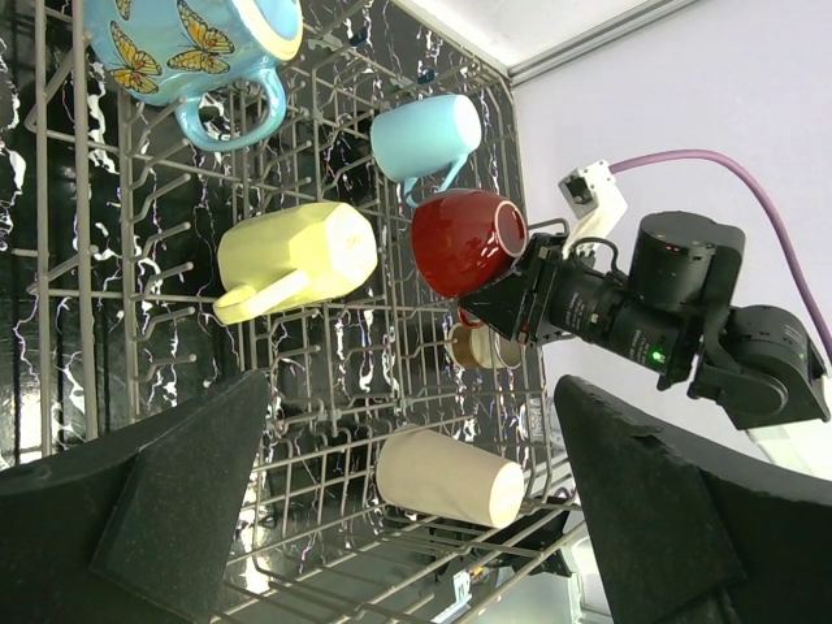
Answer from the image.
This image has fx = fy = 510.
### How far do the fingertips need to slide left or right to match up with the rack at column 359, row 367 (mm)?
66 mm left

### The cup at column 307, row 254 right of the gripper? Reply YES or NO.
NO

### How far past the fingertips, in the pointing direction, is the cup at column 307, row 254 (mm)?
about 190 mm

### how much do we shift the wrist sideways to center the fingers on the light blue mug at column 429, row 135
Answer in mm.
12 mm right

